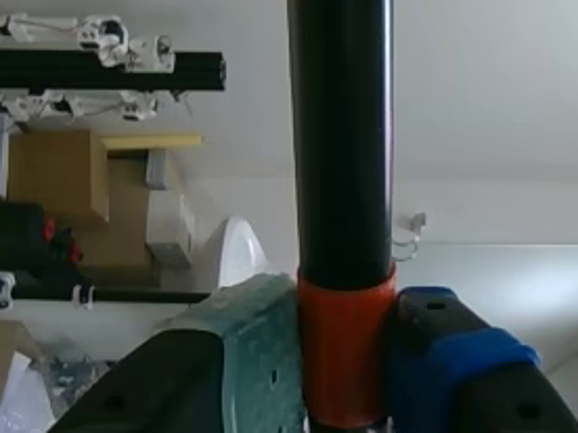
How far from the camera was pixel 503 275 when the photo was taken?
264.1cm

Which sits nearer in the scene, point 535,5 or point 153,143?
point 535,5

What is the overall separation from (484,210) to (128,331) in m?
1.250

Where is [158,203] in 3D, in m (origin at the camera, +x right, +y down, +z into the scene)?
(-0.376, -0.032, 2.523)

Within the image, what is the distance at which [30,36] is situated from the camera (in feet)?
5.805

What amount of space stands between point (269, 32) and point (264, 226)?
84.2 cm

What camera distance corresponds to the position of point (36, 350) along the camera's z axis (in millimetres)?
2170

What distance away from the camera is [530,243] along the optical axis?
2667 millimetres

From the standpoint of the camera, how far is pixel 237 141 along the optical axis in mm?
2539

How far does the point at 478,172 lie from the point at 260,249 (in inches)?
30.24

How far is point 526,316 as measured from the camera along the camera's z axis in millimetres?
2599

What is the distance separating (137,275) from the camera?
254.6 cm

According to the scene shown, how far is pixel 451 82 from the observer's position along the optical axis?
2.197 meters

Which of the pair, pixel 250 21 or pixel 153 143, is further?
pixel 153 143

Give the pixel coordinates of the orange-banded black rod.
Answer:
[334,47]

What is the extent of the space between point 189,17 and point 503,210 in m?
1.266

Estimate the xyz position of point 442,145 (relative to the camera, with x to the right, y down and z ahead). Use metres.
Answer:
(0.478, -0.221, 2.533)

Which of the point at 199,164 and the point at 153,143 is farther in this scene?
the point at 199,164
